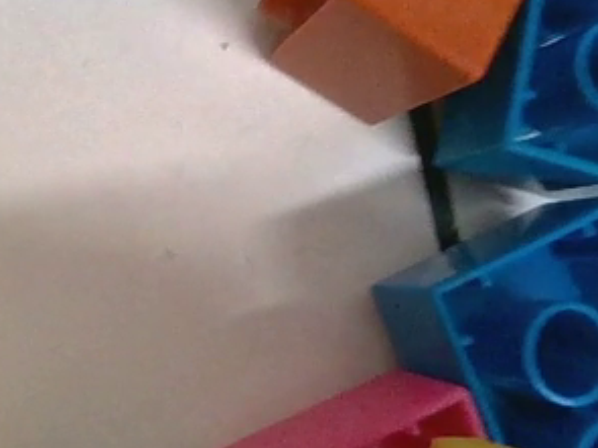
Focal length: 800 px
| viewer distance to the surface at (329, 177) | 12 centimeters |
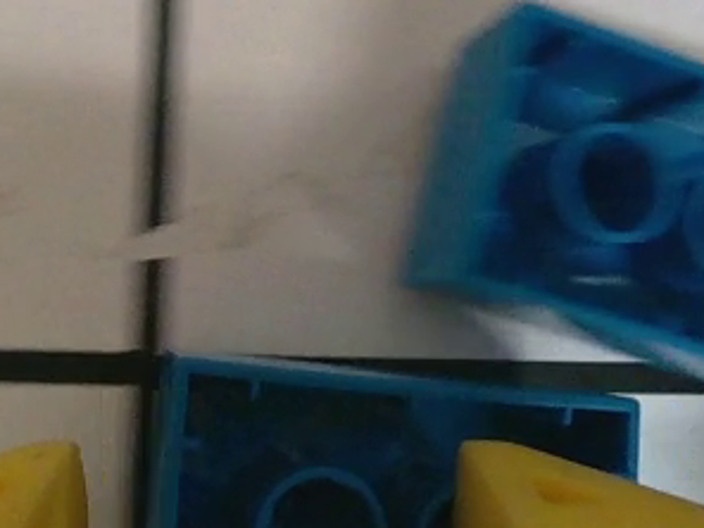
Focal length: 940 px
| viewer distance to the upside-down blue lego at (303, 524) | 11 centimeters |
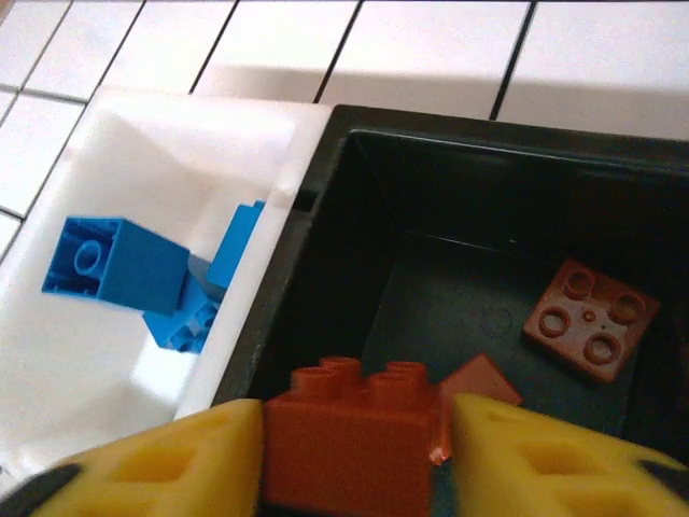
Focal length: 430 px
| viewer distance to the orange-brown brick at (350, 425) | 8 centimeters |
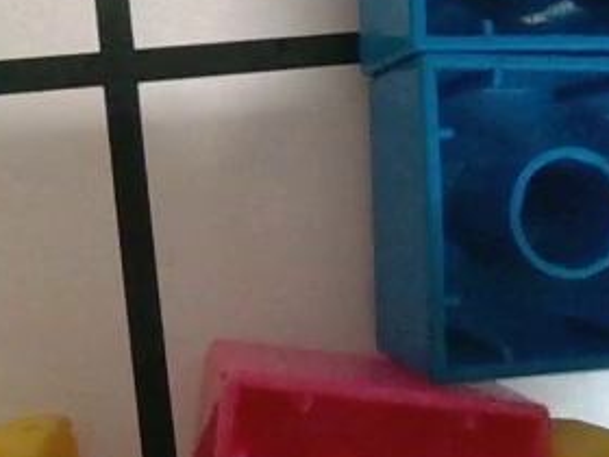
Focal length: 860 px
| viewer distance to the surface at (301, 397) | 8 centimeters |
